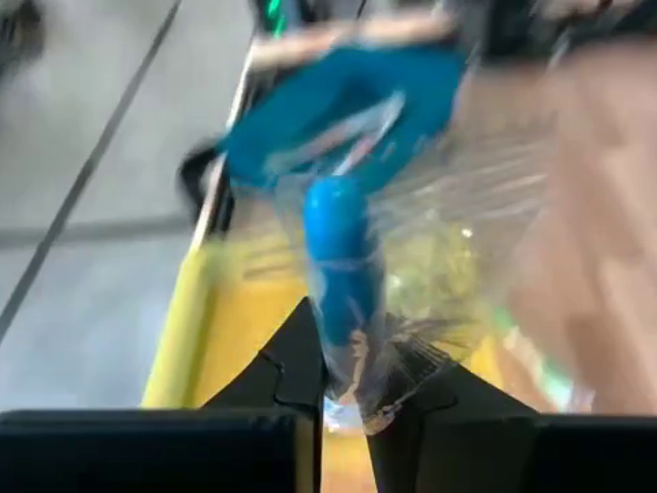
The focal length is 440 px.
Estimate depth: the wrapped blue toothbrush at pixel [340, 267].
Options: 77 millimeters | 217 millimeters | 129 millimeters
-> 77 millimeters
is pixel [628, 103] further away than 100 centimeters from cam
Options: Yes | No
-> No
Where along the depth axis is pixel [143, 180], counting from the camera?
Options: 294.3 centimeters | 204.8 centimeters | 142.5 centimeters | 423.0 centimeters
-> 204.8 centimeters
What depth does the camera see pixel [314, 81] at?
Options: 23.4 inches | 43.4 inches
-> 23.4 inches
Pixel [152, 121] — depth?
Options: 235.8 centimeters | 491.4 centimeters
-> 235.8 centimeters
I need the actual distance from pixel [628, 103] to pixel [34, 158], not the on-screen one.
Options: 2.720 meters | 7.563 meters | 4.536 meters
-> 2.720 meters
